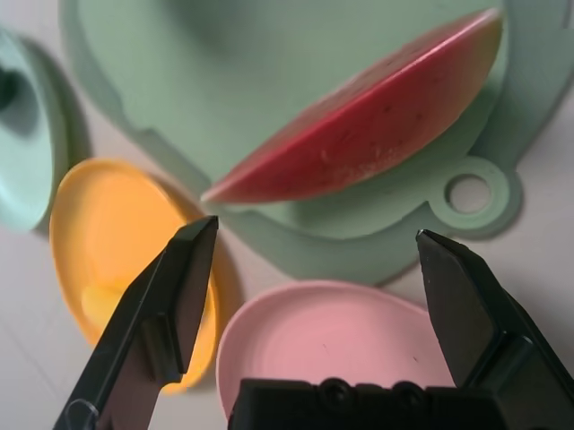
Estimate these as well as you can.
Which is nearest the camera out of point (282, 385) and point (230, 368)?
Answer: Point (282, 385)
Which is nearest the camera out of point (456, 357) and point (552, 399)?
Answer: Point (552, 399)
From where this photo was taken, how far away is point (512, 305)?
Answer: 3.3 in
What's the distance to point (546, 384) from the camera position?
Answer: 2.8 in
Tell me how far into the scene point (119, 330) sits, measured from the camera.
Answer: 3.0 in
